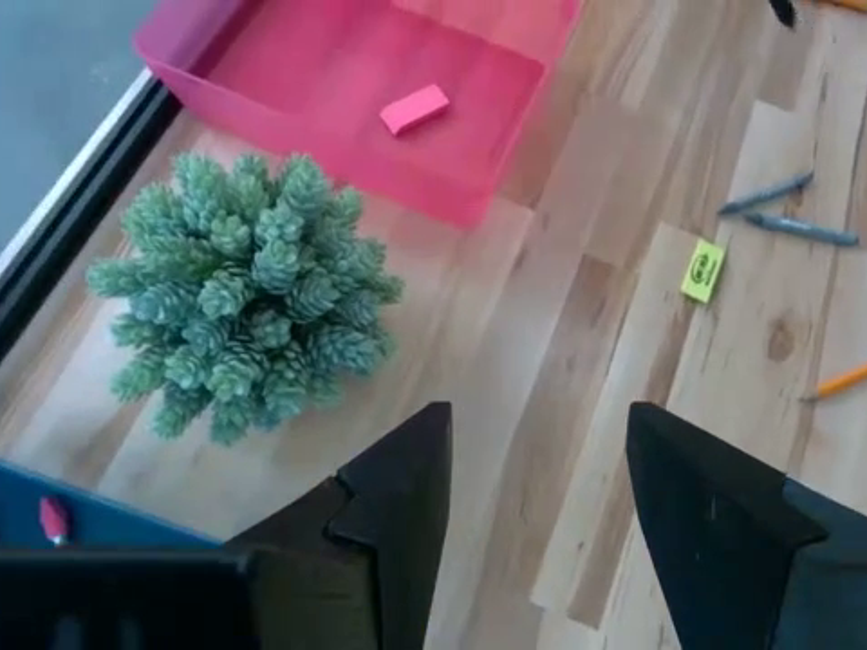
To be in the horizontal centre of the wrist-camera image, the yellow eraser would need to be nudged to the left.
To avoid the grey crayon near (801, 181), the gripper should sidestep left.
